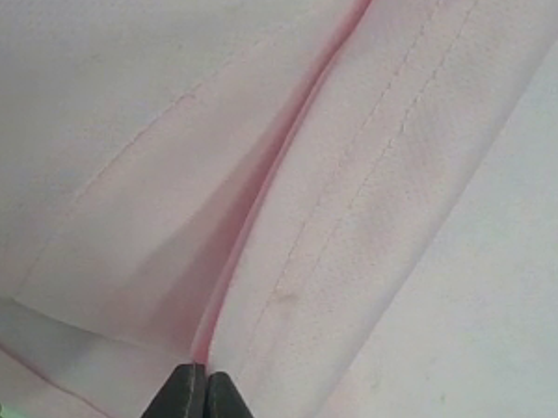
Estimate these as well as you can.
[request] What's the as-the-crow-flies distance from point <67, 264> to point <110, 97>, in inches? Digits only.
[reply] 1.5
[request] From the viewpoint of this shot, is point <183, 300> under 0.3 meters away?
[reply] Yes
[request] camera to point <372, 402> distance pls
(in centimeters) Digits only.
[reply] 20.7
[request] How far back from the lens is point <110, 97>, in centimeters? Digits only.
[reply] 15.4
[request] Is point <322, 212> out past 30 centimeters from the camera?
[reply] No
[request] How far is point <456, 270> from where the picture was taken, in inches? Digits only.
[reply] 7.8
